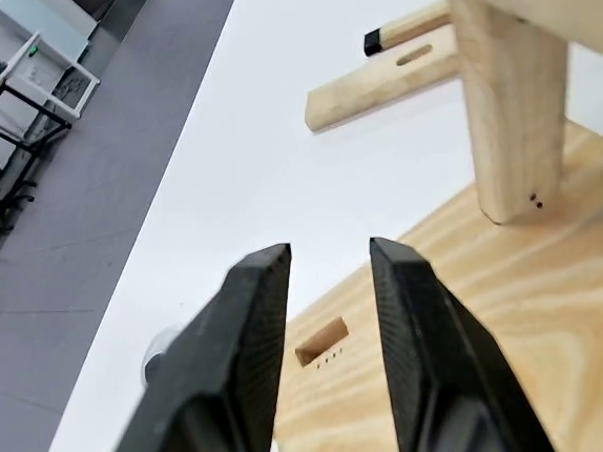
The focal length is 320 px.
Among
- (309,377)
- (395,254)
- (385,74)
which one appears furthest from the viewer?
(385,74)

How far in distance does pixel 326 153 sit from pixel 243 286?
229 mm

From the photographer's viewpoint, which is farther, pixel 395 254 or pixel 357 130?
pixel 357 130

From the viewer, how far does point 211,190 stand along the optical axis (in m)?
0.35

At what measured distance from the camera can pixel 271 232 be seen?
0.921 ft

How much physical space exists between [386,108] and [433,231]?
133 millimetres

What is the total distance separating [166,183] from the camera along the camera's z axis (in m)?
0.41

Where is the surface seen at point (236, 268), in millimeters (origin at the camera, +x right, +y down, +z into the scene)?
(-15, 10, 75)

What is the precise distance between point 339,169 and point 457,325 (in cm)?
21.6

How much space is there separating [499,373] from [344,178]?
216 millimetres

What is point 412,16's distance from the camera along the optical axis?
276 millimetres

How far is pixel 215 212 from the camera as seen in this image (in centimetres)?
33.4

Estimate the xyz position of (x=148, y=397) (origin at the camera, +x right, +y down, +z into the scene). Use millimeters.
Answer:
(-26, 29, 53)

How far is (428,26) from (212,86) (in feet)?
0.99

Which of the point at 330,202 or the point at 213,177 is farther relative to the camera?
the point at 213,177

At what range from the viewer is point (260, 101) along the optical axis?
15.07 inches

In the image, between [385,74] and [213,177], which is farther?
[213,177]

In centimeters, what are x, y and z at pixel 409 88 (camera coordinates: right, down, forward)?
(8.5, -10.8, 25.4)

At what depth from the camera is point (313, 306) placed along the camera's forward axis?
208 millimetres

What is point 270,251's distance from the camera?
3.35 inches

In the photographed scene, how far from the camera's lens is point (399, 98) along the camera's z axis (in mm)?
264

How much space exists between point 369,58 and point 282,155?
0.12 m

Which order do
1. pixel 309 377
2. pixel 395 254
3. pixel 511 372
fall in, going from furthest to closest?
pixel 309 377, pixel 395 254, pixel 511 372
